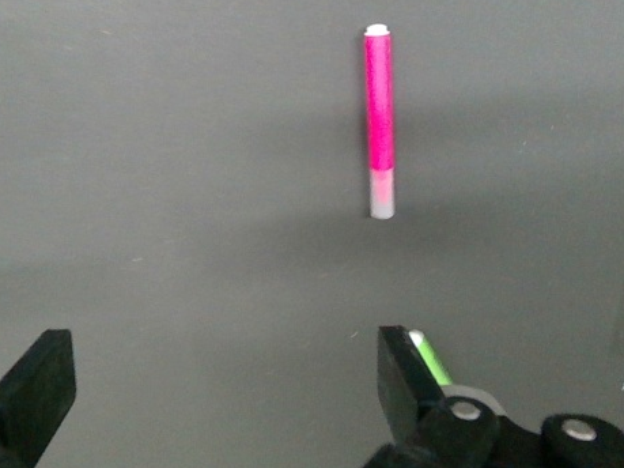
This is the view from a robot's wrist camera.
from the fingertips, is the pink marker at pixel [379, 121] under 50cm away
Yes

